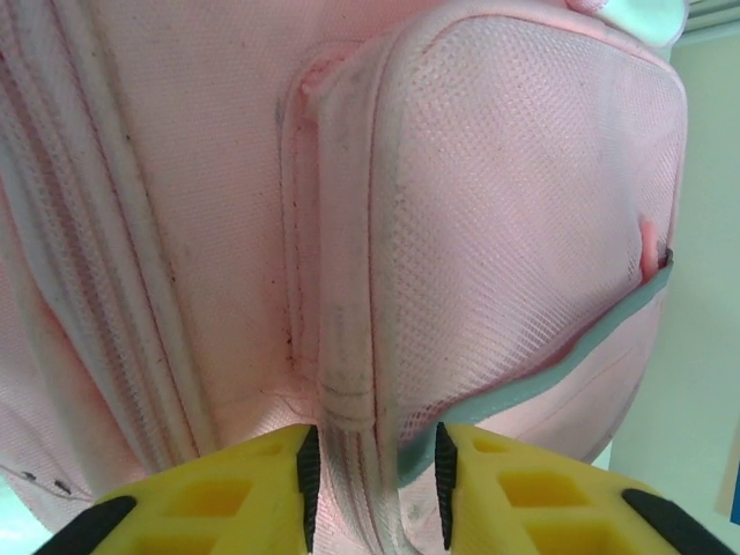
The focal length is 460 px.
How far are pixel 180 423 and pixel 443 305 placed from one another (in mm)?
63

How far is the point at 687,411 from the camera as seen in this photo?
0.60 meters

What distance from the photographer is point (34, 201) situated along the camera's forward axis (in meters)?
0.08

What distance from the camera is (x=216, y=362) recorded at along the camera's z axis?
0.340 feet

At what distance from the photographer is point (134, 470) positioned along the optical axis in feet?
0.34

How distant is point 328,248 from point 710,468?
70.7 centimetres

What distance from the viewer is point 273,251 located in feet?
0.35

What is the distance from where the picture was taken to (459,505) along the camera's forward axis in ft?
0.23

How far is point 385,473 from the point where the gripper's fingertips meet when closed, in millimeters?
8

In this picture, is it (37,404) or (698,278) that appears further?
(698,278)

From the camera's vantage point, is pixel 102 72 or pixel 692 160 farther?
pixel 692 160

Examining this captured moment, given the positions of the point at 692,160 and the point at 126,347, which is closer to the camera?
the point at 126,347

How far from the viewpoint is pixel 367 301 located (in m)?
0.09

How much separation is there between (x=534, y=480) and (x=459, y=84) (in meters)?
0.08

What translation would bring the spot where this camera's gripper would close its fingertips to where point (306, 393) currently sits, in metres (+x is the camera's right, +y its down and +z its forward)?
(-0.017, -0.006, 0.018)

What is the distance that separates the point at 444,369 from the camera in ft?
0.34

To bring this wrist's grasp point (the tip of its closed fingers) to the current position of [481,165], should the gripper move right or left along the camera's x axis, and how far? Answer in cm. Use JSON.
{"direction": "right", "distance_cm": 2.4}

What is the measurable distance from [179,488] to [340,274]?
0.154 feet

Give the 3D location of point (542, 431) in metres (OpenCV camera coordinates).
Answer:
(0.058, 0.052, 0.152)

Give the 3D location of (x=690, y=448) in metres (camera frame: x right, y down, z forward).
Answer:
(0.424, 0.227, 0.596)

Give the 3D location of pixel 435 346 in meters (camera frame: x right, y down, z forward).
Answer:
(0.014, 0.015, 0.100)

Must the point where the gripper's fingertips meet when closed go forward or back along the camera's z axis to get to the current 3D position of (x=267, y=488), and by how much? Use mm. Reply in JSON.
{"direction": "back", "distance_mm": 28}

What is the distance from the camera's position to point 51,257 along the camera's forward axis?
3.39 inches

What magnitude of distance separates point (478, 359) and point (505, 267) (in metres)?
0.03

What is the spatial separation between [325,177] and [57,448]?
0.09 m
